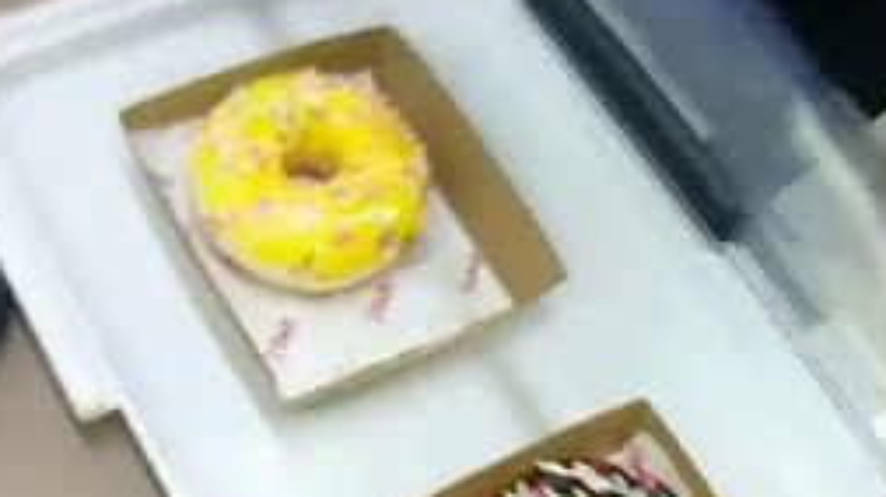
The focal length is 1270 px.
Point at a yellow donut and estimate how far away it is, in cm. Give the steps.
Pixel: (309, 173)
Opposite edges: (194, 180), (428, 180)
Apparent span = 428 - 194 = 234 px
Real span ≈ 9.1 cm
Depth = focal length · real span / apparent span = 1270 · 9.1 / 234 = 49.4 cm
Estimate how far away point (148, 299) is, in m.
0.476
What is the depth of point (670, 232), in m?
0.562
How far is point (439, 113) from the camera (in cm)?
52.4
